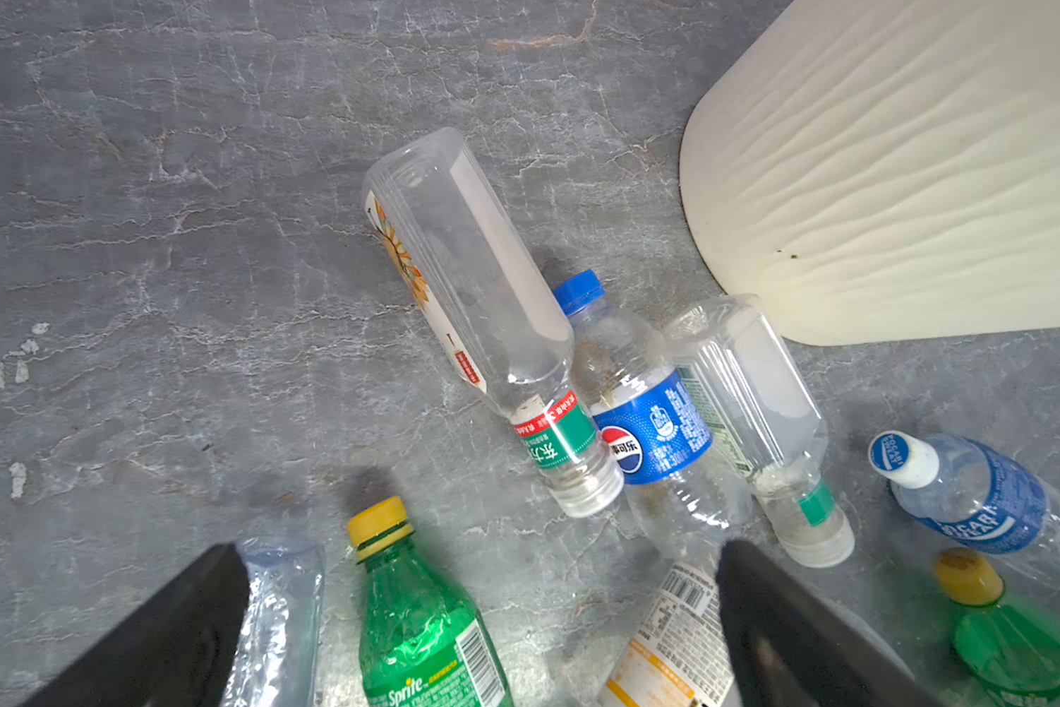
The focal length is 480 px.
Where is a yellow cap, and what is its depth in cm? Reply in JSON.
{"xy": [380, 526], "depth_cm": 23.8}
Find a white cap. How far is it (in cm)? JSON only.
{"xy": [912, 461], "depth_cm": 31.1}
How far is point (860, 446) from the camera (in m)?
0.358
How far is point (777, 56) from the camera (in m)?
0.285
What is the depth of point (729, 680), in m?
0.236
